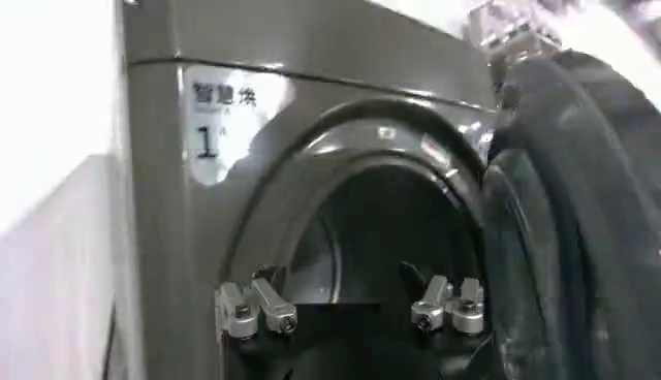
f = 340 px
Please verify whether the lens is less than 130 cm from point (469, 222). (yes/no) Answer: yes
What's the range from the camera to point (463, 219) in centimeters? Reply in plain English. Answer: It's 56.5 cm away.
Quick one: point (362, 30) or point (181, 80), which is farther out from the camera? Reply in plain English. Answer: Point (362, 30) lies farther out.
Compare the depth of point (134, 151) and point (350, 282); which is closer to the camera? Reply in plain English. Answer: Point (134, 151) is nearer.
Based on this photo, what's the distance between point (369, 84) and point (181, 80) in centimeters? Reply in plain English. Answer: Straight line: 24.7 cm.
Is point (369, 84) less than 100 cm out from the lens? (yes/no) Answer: yes
